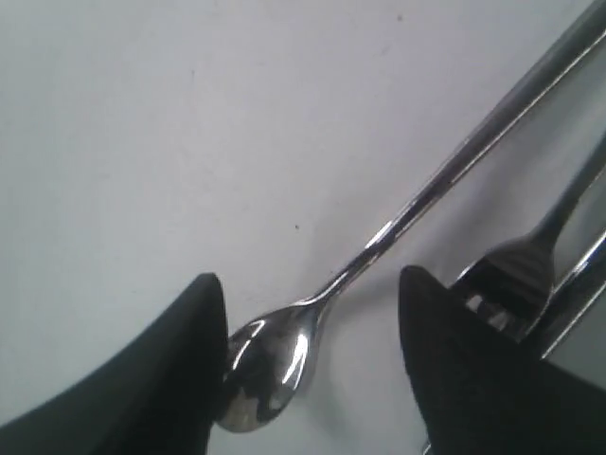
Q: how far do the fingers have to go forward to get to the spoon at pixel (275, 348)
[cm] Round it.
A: 2
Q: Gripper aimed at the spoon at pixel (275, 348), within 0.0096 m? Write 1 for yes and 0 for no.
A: 0
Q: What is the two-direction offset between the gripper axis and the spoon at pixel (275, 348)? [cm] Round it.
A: 1 left / 2 down
